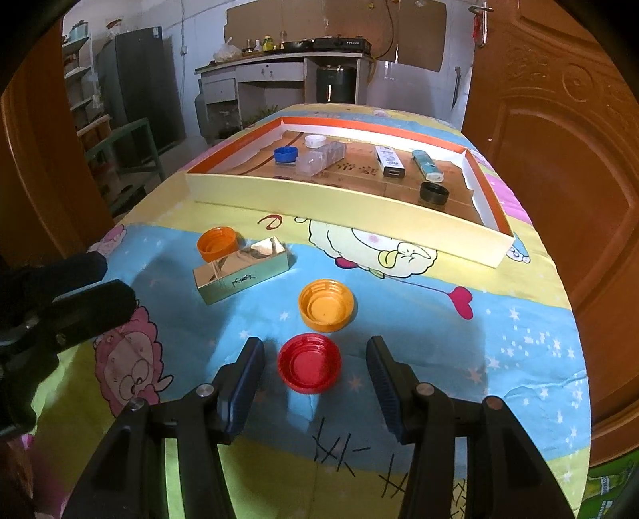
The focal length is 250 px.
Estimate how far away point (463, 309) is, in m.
0.142
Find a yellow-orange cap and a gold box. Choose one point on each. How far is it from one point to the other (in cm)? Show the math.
Yellow-orange cap: pixel (326, 306), depth ~ 14.0 cm
Gold box: pixel (244, 268), depth ~ 14.4 cm
Difference across the image ~ 5.4 cm
Depth difference = 14.4 - 14.0 = 0.4 cm
Distance = sqrt(difference across the image**2 + depth difference**2) = sqrt(5.4**2 + 0.4**2) = 5.4 cm
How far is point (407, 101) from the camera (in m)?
1.410
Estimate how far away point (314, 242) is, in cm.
18.1
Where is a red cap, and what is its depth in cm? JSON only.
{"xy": [310, 365], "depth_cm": 11.7}
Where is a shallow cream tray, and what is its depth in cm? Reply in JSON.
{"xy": [360, 204], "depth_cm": 17.2}
